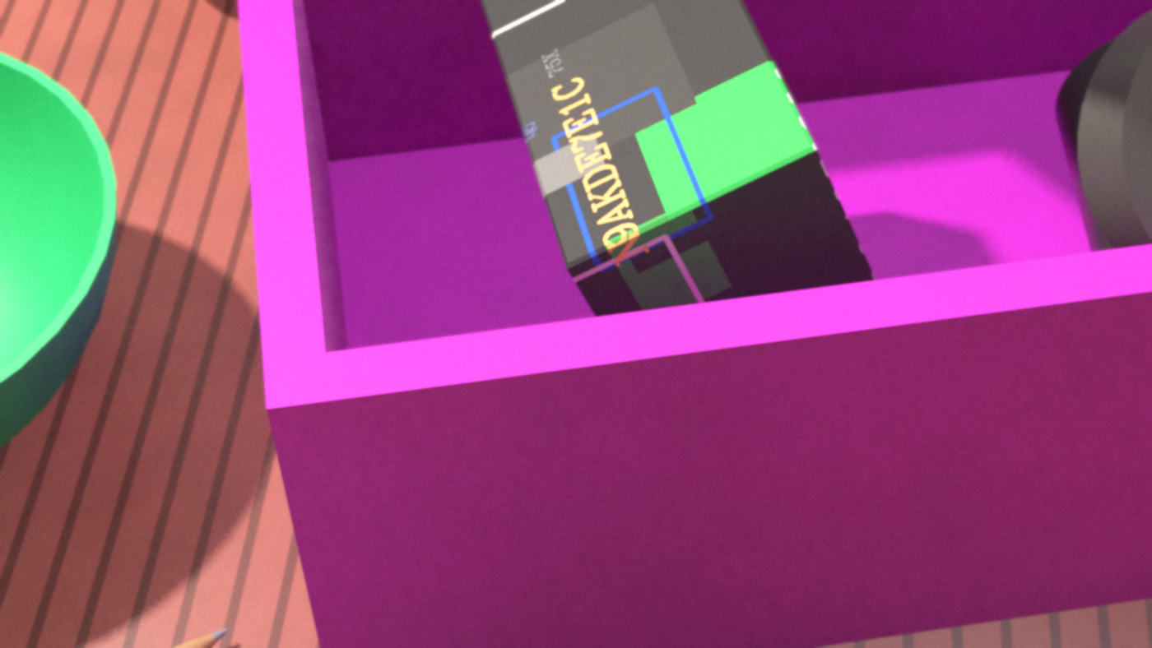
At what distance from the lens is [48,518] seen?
52.4 cm

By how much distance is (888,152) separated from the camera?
0.601 m

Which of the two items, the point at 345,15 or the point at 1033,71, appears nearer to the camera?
the point at 345,15

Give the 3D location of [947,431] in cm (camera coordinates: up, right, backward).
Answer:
(-2.3, 8.0, -43.4)

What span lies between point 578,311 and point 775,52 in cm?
10.3

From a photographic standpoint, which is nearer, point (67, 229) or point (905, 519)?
point (905, 519)

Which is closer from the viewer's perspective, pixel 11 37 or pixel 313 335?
pixel 313 335

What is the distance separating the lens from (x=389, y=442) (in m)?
0.407

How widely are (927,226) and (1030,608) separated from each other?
5.16 inches

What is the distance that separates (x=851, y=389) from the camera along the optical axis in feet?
1.368

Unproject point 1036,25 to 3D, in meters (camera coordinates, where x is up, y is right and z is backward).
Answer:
(0.090, 0.139, -0.606)

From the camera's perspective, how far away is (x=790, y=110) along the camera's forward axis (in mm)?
436

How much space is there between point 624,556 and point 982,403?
87 mm

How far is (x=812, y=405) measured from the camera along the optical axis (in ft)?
1.376

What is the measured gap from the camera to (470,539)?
17.19 inches

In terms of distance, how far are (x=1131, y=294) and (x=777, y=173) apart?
7.7cm

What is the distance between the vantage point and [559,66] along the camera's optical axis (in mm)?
481

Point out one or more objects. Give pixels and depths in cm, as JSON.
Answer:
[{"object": "box", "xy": [670, 153], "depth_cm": 44.3}]
